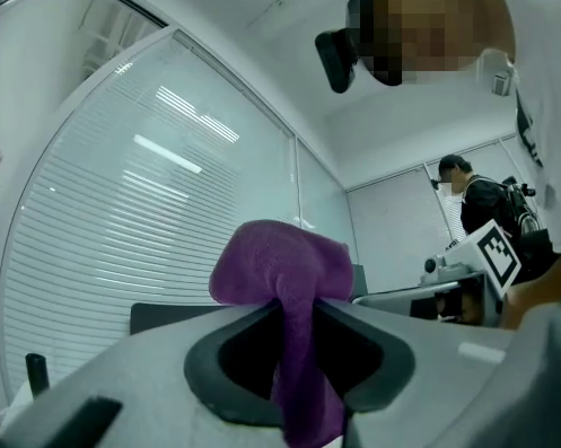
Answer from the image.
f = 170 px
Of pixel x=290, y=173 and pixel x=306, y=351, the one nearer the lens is pixel x=306, y=351.
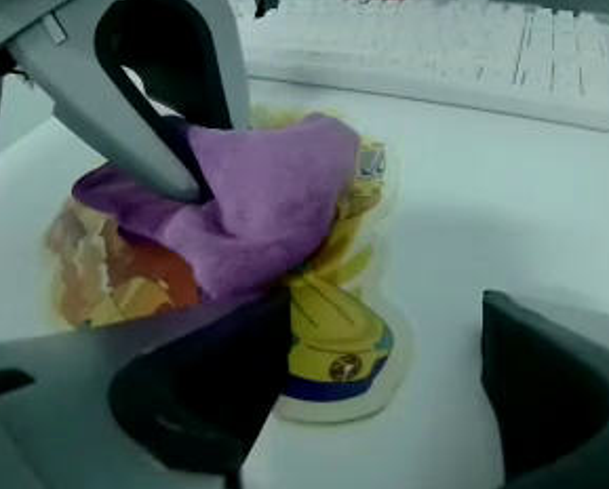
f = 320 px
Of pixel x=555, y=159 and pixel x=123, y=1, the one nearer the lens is pixel x=123, y=1.
